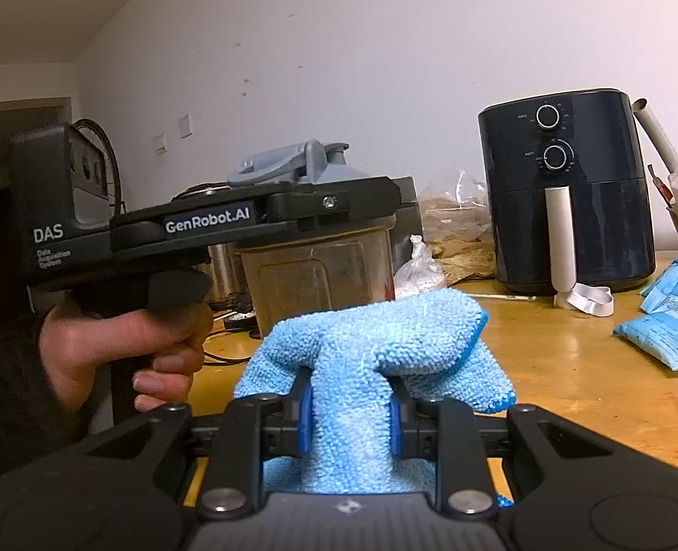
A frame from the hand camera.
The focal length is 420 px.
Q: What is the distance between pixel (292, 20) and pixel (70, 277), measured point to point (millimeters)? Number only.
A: 1363
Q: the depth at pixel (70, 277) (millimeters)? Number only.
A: 164
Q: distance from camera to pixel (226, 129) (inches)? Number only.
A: 59.9
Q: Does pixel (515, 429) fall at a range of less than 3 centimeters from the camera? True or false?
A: false
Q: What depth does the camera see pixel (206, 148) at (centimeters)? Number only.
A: 160.9
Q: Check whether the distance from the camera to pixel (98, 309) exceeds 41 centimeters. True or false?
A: false
